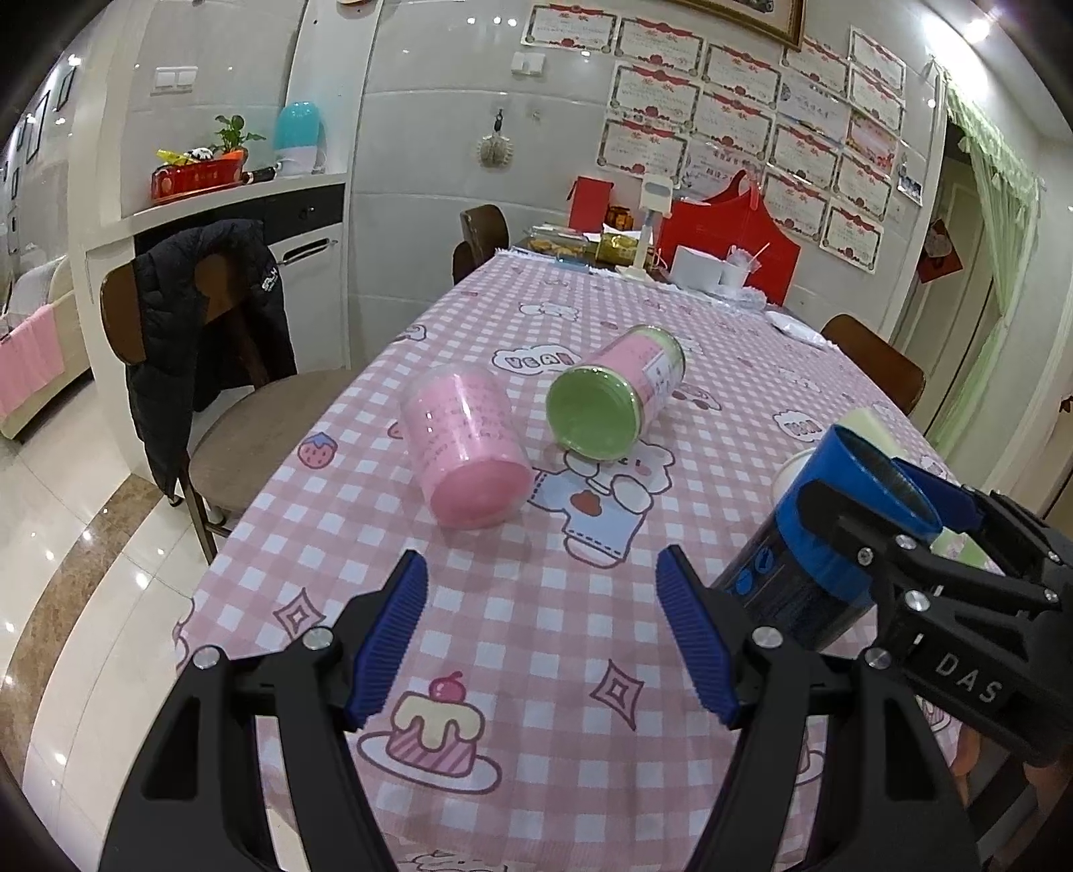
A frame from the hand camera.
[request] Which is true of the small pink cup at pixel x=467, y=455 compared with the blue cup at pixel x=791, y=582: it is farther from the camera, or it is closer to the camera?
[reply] Farther.
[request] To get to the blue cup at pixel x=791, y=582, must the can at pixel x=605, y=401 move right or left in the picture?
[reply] Right.
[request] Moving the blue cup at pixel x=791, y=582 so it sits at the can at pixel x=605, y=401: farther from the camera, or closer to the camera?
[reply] Farther.
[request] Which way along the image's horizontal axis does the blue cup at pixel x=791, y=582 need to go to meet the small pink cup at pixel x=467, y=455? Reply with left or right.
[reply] Left.
